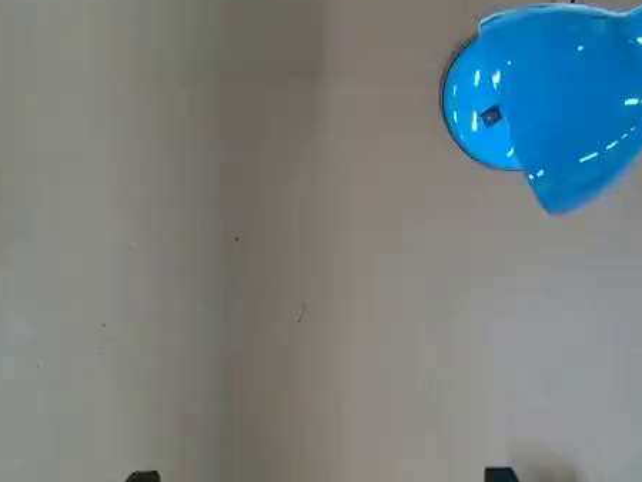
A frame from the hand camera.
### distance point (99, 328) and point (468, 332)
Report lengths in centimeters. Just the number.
36.9

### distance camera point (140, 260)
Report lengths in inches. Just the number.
21.6

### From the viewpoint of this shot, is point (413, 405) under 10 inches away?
No.

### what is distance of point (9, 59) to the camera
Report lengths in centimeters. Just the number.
54.2

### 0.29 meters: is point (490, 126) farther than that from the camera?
Yes.

